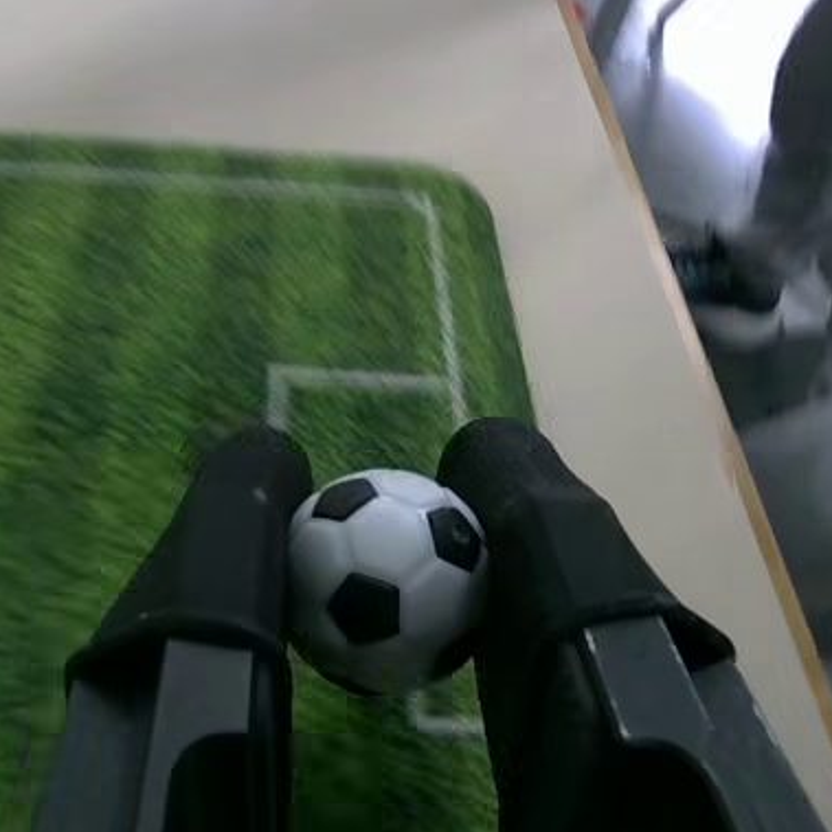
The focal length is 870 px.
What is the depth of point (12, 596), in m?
0.118
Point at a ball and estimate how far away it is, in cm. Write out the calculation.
Pixel: (387, 554)
Edges: (388, 470), (388, 692)
Size in the image = 692 − 470 = 222 px
True size ≈ 2.1 cm
Depth = focal length × true size / size in the image = 870 × 2.1 / 222 = 8.2 cm
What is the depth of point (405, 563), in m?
0.077
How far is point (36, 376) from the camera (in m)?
0.143
